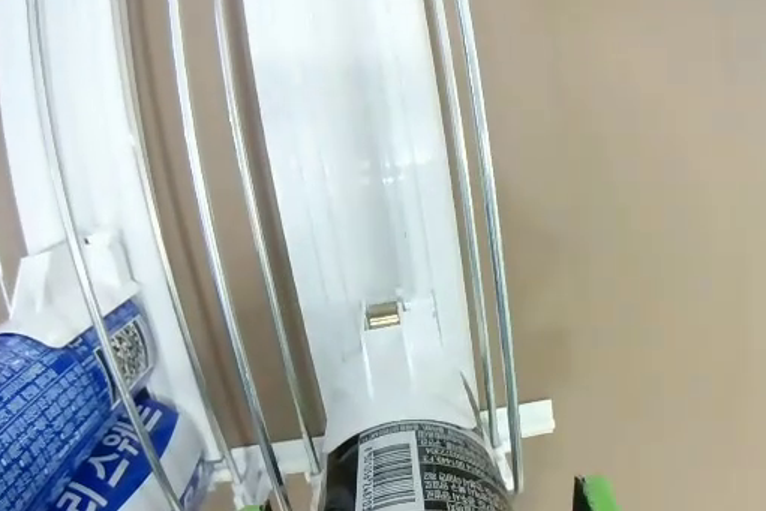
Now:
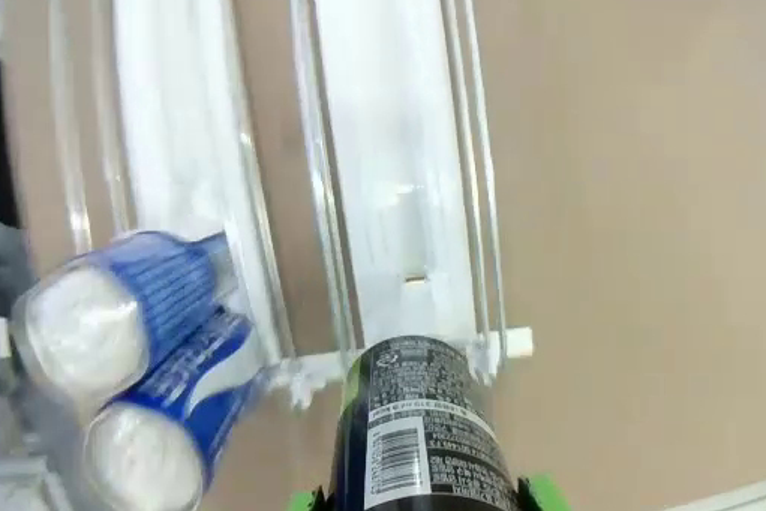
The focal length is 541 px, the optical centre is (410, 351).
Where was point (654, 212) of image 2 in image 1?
[722, 244]
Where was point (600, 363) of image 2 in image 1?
[641, 439]
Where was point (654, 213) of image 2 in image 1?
[722, 246]
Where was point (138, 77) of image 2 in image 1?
[12, 89]
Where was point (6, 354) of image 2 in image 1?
out of view
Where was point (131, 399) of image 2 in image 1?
out of view
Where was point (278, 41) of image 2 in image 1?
[186, 19]
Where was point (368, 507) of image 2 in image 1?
on the gripper
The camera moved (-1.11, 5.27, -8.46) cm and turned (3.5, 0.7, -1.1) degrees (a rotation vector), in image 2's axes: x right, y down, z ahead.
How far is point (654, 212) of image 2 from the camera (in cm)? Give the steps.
Match in image 1: (722, 244)
Lens distortion: too large to triangulate
Depth ~ 29.8 cm
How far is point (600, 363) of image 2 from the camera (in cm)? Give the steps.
Match in image 1: (641, 439)
Lens distortion: too large to triangulate
Depth ~ 32.9 cm
